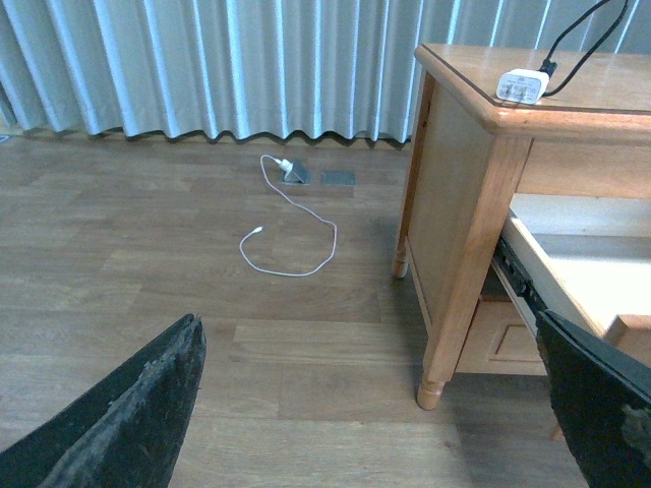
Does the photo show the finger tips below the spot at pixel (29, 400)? Nope.
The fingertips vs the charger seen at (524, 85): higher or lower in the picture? Lower.
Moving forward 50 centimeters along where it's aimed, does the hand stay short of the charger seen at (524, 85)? Nope.
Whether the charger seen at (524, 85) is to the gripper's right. Yep.
